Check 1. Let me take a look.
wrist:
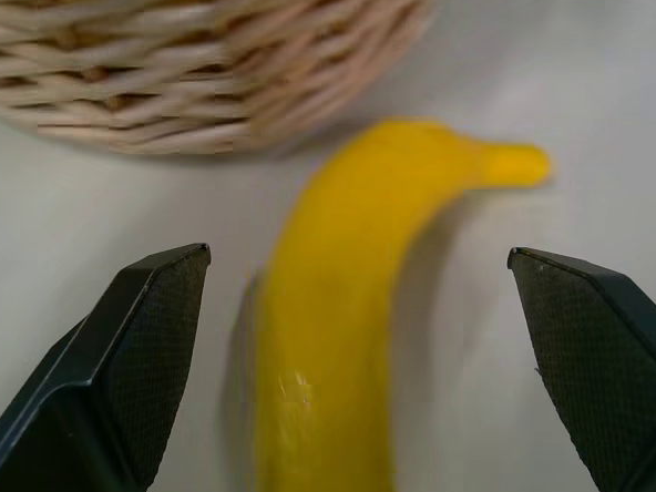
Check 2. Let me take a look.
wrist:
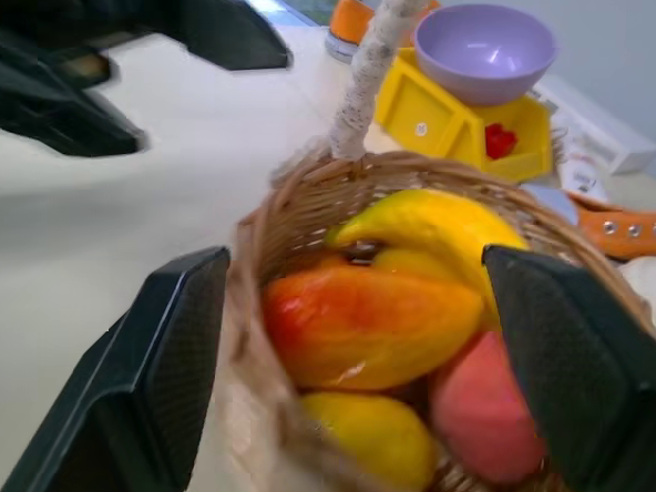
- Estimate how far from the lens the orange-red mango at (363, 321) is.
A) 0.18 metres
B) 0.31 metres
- A
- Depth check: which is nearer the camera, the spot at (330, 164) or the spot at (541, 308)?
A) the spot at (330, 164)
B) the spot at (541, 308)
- B
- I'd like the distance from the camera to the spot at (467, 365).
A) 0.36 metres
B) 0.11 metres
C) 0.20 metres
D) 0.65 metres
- C
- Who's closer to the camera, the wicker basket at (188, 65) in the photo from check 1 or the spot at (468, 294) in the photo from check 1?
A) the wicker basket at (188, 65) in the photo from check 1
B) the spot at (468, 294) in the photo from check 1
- A
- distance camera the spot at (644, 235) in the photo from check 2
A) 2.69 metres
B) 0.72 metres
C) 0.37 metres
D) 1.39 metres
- C
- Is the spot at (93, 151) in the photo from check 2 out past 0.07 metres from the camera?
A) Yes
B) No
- A
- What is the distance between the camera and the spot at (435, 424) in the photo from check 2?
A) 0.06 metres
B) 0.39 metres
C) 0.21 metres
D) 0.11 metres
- C
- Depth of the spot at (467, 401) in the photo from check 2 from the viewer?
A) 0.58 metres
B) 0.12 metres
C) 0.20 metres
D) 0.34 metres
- C
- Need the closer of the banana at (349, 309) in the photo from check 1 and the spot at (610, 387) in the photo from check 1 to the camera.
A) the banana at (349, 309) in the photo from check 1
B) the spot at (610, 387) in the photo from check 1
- B
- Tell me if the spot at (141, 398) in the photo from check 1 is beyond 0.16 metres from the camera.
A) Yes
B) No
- B
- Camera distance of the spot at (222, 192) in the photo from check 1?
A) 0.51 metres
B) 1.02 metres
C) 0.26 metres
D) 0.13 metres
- D
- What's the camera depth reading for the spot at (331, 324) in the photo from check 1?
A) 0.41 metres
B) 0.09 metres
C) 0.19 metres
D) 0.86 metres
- B
